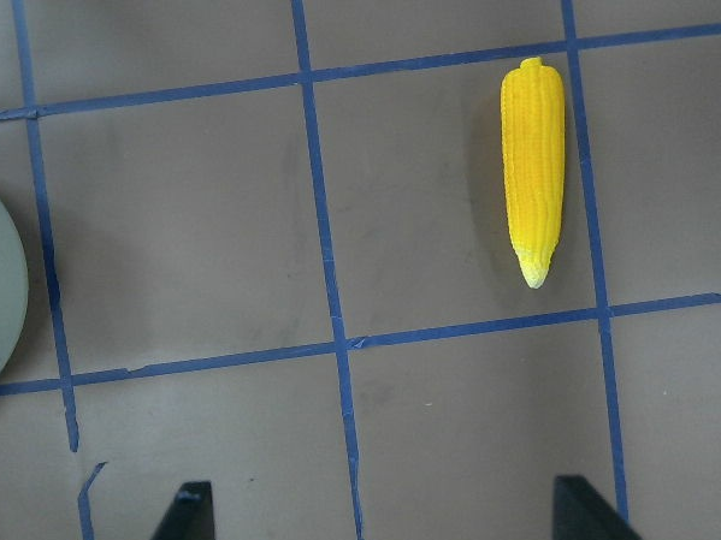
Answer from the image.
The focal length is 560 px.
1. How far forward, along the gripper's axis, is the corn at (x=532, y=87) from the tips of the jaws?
12.2 inches
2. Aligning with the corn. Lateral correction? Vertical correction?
5.5 inches to the right; 7.5 inches up
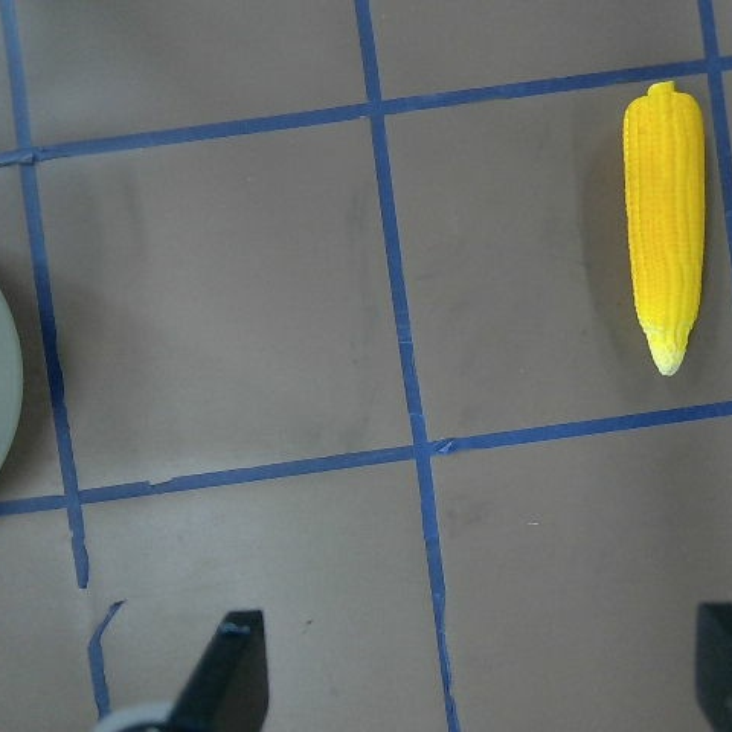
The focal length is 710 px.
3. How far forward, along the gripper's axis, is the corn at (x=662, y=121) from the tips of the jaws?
12.0 inches
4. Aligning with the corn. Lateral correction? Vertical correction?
5.3 inches to the right; 7.2 inches up
